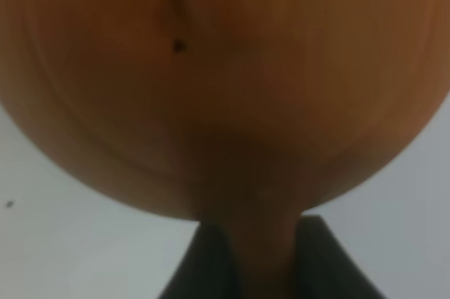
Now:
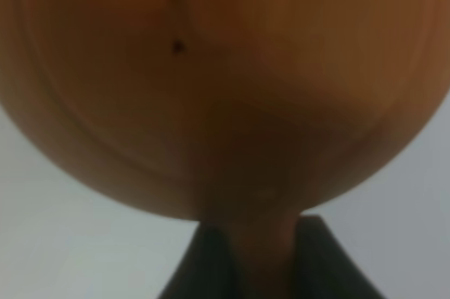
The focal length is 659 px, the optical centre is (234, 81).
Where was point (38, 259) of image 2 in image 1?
[98, 281]
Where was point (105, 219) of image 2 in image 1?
[158, 238]
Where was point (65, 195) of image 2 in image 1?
[115, 217]
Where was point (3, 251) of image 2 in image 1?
[63, 276]
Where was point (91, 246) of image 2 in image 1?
[148, 265]
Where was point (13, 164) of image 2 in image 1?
[60, 191]
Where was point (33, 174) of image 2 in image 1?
[80, 199]
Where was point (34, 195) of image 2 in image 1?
[84, 219]
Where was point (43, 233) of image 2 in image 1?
[99, 255]
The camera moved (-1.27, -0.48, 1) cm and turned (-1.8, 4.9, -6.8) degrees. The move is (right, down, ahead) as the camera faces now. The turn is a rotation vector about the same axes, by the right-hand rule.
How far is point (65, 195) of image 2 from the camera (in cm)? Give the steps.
Same point in image 1: (115, 217)
Lens distortion: small
With the camera's turn undone = (115, 217) rotated by (1.8, -4.9, 6.8) degrees = (42, 180)
Disparity in x = 42 - 65 = -23 px
Pixels from centre = 42 - 234 = -192 px
Depth = (focal length * move right - pixels from centre * move ahead) / disparity = (659 * (-1.27) - (-192) * 1) / (-23) = (-836.93 - (-192)) / (-23) = -644.93 / (-23) = 28.0 cm
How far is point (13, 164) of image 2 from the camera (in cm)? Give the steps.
Same point in image 1: (60, 191)
Lens distortion: small
With the camera's turn undone = (60, 191) rotated by (1.8, -4.9, 6.8) degrees = (-12, 147)
Disparity in x = -12 - 13 = -25 px
Pixels from centre = -12 - 234 = -246 px
Depth = (focal length * move right - pixels from centre * move ahead) / disparity = (659 * (-1.27) - (-246) * 1) / (-25) = (-836.93 - (-246)) / (-25) = -590.93 / (-25) = 23.6 cm
